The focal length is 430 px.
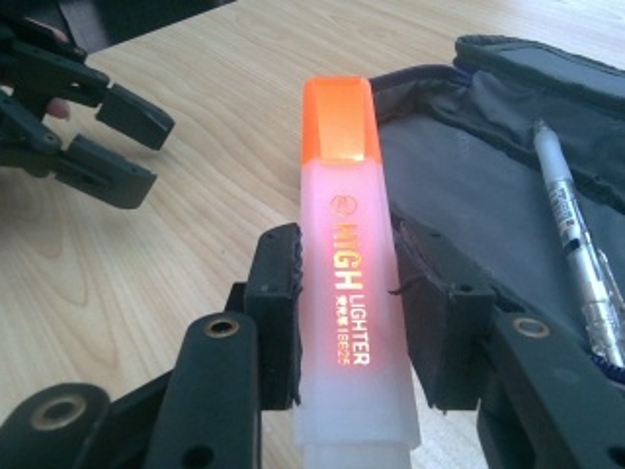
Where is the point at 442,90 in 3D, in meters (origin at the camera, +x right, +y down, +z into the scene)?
(0.082, -0.091, 0.267)

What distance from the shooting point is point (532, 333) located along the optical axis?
0.07 meters

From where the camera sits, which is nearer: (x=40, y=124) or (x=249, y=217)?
(x=40, y=124)

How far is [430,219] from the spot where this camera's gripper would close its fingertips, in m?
0.11

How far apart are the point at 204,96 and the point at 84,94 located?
9.2 cm

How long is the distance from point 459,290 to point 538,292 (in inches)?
4.99

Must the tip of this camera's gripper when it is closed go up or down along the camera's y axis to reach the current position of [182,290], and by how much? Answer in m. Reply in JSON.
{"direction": "down", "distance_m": 0.020}

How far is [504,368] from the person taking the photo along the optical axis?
0.212 feet

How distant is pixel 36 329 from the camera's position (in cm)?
19.4

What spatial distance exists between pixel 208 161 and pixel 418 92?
0.451ft

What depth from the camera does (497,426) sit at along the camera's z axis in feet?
0.22

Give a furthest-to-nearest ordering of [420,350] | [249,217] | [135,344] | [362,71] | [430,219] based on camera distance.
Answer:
[362,71] → [249,217] → [430,219] → [135,344] → [420,350]

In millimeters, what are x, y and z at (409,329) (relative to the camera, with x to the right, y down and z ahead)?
(19, 19, 85)

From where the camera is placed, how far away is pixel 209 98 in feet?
1.03

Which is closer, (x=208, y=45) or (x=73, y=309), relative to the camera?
(x=73, y=309)

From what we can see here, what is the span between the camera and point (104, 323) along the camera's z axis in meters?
0.19

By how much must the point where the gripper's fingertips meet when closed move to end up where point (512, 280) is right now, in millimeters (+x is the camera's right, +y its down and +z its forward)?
(77, 13, 70)

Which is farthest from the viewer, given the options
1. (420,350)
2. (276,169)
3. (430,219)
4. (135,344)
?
(276,169)

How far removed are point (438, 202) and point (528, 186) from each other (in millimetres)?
50

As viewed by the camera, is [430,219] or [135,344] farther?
[430,219]

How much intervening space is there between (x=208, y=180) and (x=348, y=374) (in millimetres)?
195

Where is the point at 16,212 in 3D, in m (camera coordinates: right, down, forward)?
(-0.173, -0.013, 0.247)

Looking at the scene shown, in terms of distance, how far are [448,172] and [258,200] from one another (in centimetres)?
10.6

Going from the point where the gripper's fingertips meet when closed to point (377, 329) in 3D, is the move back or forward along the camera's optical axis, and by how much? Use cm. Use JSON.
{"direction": "back", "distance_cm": 2.8}

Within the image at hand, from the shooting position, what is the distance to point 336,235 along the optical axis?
0.314 ft

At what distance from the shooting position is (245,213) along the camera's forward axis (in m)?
0.23

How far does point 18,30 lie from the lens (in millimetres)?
221
